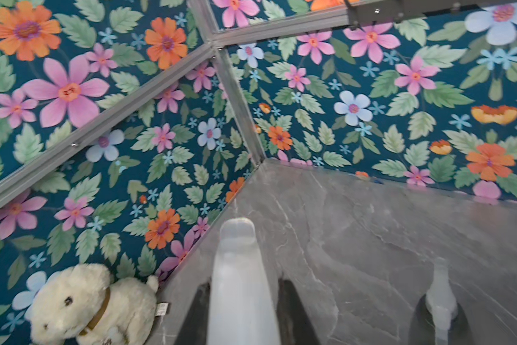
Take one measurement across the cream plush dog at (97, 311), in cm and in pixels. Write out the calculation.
Actual span ≈ 22.2 cm
Opposite edges: (48, 281), (145, 341)
Span in pixels = √((145 − 48)² + (341 − 281)²) = 114 px
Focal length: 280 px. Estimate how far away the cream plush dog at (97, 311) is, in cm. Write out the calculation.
Distance from the camera = focal length × actual span / span in pixels = 280 × 22.2 / 114 = 54.5 cm
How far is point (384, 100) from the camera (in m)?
0.598
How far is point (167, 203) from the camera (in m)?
0.748
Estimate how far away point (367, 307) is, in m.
0.485
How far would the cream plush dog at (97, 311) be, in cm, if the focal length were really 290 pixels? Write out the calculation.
Distance from the camera = focal length × actual span / span in pixels = 290 × 22.2 / 114 = 56.5 cm
